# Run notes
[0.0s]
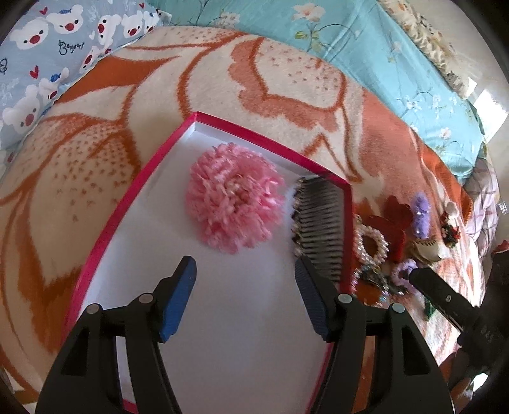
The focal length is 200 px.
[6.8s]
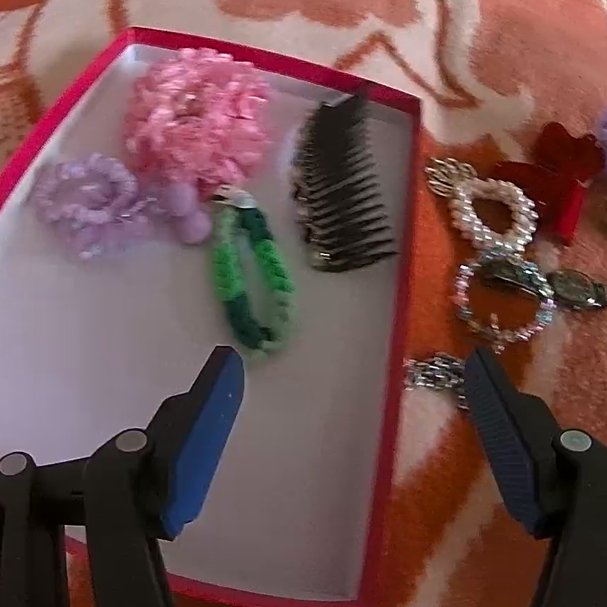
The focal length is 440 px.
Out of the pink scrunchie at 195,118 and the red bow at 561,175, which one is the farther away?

red bow

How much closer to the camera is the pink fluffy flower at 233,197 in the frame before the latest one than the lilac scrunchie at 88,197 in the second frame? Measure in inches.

1.2

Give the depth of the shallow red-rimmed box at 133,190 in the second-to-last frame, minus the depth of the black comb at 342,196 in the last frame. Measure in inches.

-3.1

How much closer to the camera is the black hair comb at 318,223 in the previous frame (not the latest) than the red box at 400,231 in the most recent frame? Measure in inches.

1.6

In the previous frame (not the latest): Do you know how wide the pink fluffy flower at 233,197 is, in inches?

3.4

